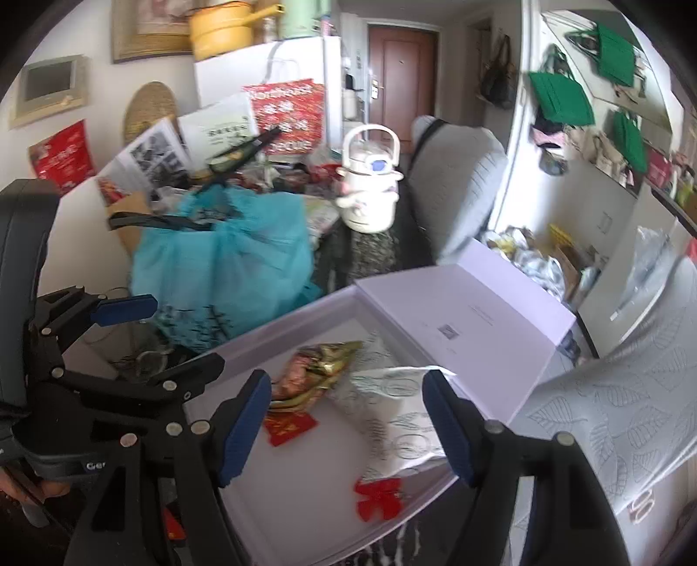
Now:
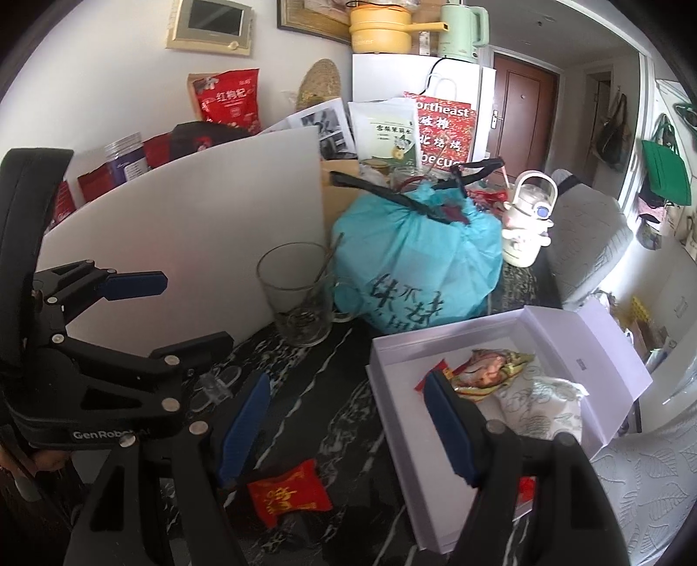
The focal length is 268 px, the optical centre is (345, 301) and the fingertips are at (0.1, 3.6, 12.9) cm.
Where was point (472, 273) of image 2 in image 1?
[256, 269]
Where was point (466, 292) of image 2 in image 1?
[251, 293]
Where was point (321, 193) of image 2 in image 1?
[117, 236]
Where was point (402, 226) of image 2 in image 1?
[164, 248]
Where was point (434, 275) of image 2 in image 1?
[198, 289]
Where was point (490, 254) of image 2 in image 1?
[285, 239]
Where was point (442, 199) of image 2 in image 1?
[204, 201]
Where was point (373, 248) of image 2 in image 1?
[151, 279]
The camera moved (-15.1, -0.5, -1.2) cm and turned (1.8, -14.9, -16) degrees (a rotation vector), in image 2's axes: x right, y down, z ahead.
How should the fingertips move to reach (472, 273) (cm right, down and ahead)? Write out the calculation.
Match in image 1: (256, 269)
Lens distortion: too large to triangulate
Estimated depth ≈ 26.9 cm
Right of the camera ≈ 13.9 cm
Down from the camera ≈ -3.1 cm
From the fingertips = (right, down, depth) - fingertips = (13.9, -3.1, 26.9) - (0.1, 3.6, 12.9) = (13.8, -6.7, 14.0) cm
Is that point where the fingertips would close? no
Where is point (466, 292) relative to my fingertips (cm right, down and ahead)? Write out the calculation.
Match in image 1: (251, 293)
Lens distortion: too large to triangulate
Estimated depth ≈ 26.4 cm
Right of the camera ≈ 12.9 cm
Down from the camera ≈ -1.0 cm
From the fingertips = (right, down, depth) - fingertips = (12.9, -1.0, 26.4) - (0.1, 3.6, 12.9) = (12.8, -4.6, 13.5) cm
Is that point where the fingertips would close? no
